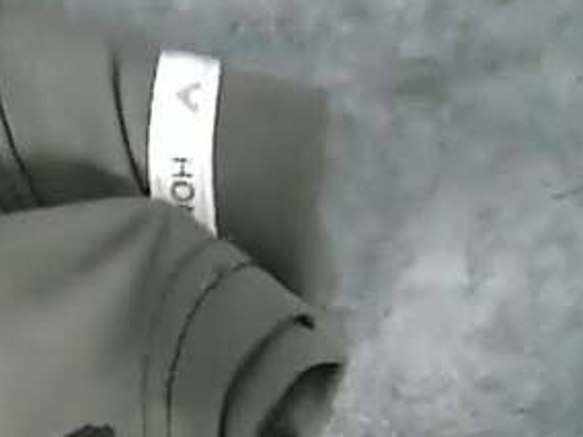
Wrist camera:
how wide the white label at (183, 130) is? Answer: Around 11 millimeters, I'd say.
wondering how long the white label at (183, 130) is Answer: I'd say 25 millimeters.
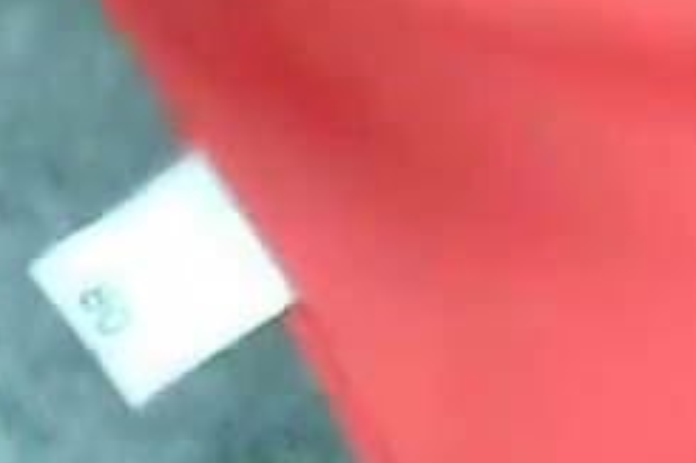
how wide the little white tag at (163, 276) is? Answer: Around 22 millimeters, I'd say.
